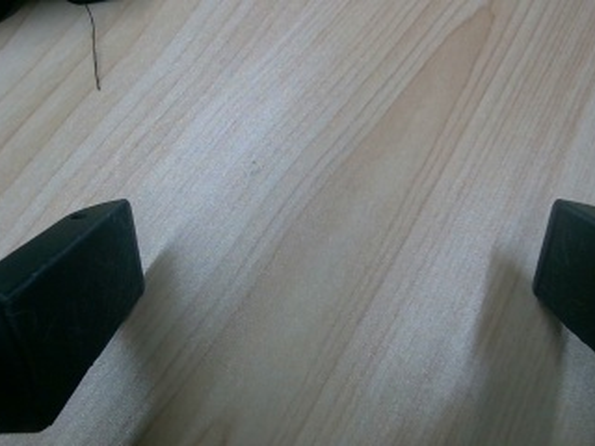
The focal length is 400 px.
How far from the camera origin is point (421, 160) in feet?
0.352

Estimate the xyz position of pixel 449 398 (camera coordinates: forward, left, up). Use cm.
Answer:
(8.4, -3.2, -3.7)

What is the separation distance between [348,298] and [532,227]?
51 mm

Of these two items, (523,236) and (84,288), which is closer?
(84,288)

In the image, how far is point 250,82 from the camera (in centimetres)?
11.9

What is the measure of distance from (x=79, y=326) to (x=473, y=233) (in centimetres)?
8.7

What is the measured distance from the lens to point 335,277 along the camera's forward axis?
0.095m

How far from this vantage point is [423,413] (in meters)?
0.083

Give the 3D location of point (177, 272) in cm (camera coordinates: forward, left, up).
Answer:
(9.6, 2.8, -1.2)

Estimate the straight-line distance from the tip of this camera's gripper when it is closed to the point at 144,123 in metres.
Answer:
0.066

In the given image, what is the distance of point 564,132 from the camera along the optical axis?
0.111 meters

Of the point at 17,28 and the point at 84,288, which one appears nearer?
the point at 84,288

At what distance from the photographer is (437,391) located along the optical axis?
0.085 metres

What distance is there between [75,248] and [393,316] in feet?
0.214

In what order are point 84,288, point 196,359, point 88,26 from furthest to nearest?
point 88,26, point 196,359, point 84,288

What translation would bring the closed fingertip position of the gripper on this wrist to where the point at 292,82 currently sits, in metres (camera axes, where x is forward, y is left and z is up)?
(0.006, 0.015, 0.048)

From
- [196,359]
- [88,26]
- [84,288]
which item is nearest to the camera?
[84,288]

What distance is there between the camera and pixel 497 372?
0.283 ft

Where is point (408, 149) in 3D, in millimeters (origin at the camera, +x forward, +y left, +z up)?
(109, -30, 20)

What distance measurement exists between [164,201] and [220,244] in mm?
19

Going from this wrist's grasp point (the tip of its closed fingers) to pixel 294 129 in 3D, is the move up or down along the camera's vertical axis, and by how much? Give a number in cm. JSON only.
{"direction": "up", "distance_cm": 3.2}

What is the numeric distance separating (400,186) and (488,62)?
54mm

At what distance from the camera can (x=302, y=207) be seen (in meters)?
0.102

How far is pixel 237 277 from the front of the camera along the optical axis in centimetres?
9.5

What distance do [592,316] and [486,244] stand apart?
30mm

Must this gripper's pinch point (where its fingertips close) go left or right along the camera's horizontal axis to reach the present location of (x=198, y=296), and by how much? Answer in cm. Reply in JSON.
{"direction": "left", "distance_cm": 3.7}

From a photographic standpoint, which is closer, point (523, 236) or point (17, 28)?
point (523, 236)
